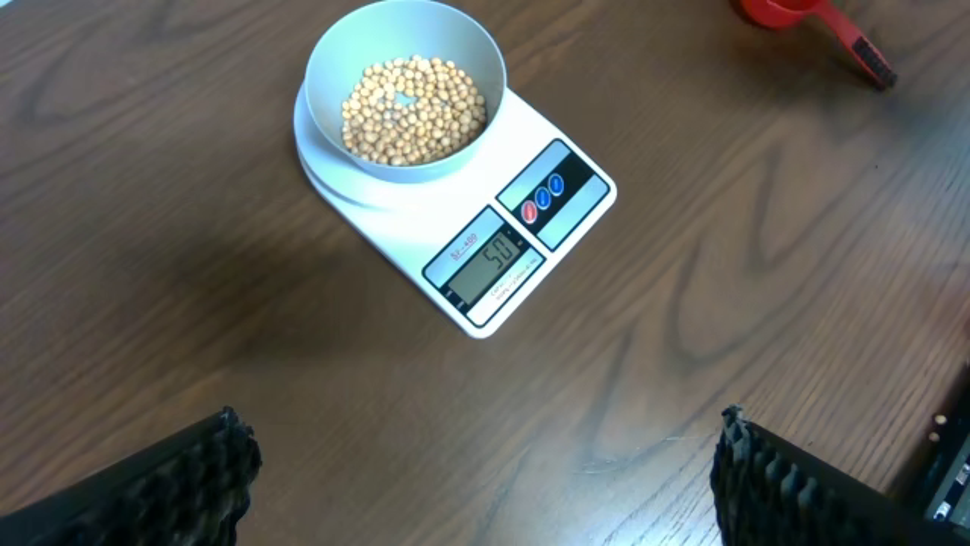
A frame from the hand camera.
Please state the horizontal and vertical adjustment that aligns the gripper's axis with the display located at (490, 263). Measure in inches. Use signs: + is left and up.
[-0.1, -2.7]
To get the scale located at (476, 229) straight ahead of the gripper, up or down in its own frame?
down
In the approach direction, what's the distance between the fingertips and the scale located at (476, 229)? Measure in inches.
9.7
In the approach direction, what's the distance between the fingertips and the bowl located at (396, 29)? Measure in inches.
11.5
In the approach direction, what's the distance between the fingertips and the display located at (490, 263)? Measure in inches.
9.2
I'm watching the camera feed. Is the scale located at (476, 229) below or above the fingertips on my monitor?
Above
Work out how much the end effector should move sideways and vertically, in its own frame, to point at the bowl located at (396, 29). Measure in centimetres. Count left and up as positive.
[6.1, 7.4]
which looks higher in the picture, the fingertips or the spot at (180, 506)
The fingertips
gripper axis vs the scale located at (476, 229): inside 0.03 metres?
No
